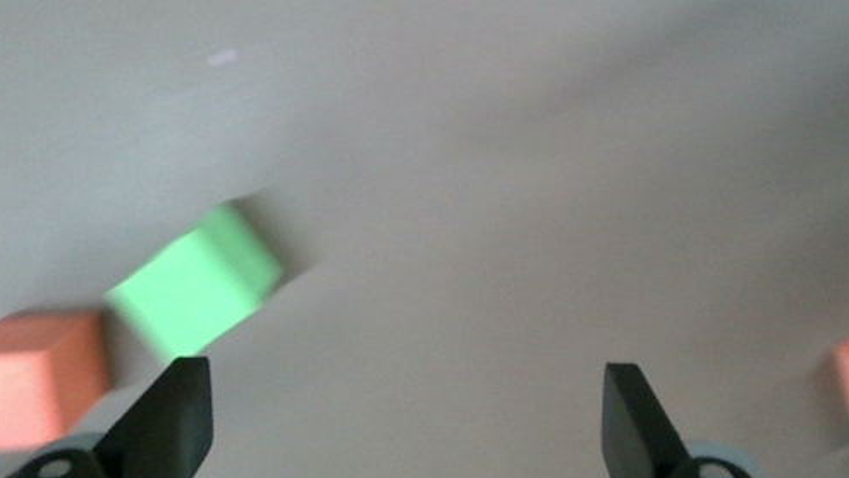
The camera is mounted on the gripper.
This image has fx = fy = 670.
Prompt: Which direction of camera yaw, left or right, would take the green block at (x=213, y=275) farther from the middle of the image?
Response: right

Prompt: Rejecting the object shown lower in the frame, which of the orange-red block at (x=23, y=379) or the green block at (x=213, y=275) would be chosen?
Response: the green block

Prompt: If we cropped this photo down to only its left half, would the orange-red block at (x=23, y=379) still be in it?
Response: yes

